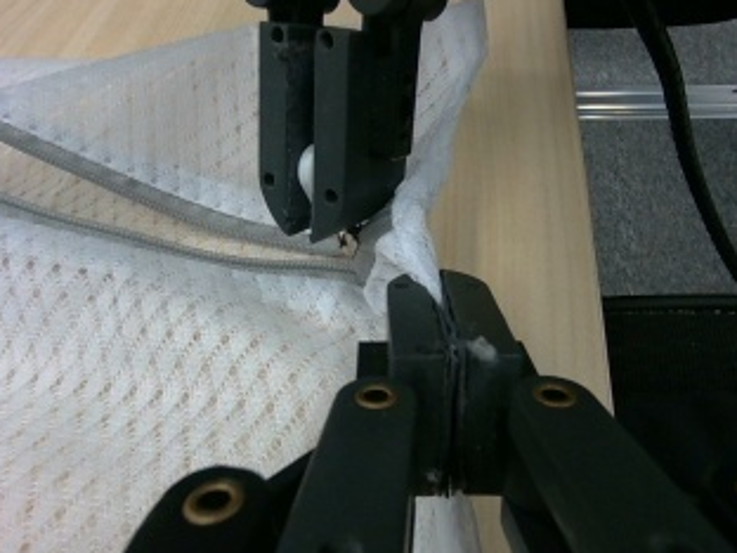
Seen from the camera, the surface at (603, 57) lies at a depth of 112.9 centimetres.
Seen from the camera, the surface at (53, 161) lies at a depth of 17.0 centimetres.
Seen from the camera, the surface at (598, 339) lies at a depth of 12.1 centimetres.
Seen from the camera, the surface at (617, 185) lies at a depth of 93.9 centimetres.
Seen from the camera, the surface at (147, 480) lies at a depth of 11.4 centimetres.
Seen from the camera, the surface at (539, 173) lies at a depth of 15.4 centimetres.
